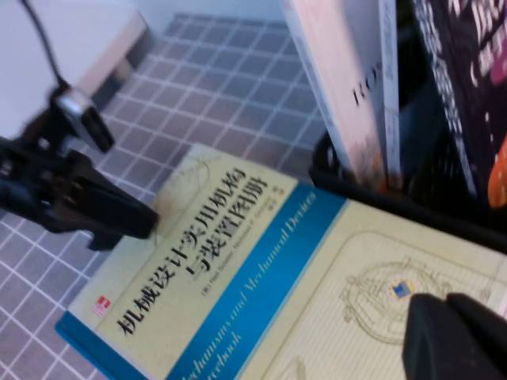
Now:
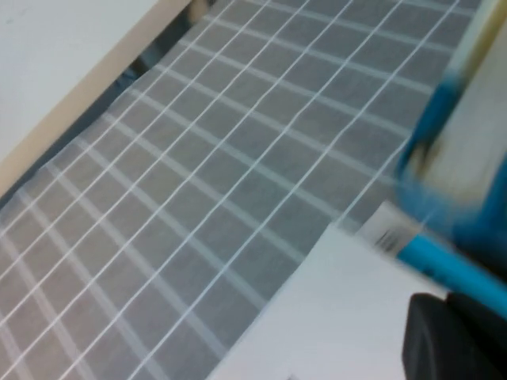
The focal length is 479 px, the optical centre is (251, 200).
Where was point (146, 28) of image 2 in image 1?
[90, 84]
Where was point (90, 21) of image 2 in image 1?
[41, 82]
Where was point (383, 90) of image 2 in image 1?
[271, 113]
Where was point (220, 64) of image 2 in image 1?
[154, 106]
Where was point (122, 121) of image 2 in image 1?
hidden
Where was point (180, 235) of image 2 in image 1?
hidden
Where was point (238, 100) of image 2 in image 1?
[171, 130]
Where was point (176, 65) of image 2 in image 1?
[119, 109]
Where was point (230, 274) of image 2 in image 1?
hidden
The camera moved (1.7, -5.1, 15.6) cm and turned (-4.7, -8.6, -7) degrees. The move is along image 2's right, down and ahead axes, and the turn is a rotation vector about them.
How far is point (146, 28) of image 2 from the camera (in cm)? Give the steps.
In image 1: (90, 84)
Lens distortion: small
Corrected for the turn = (90, 84) rotated by (4.7, 8.6, 7) degrees = (181, 32)
Disparity in x = 181 - 146 = 35 px
Pixels from centre = 181 - 251 = -70 px
Depth = (focal length × move right - pixels from centre × move ahead) / disparity = (479 × 1.7 - (-70) × 15.6) / 35 = (814.3 - (-1092)) / 35 = 1906.3 / 35 = 54.5 cm
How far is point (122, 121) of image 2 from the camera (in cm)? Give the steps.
In image 1: hidden, so can't triangulate
Estimated depth ≈ 47.4 cm
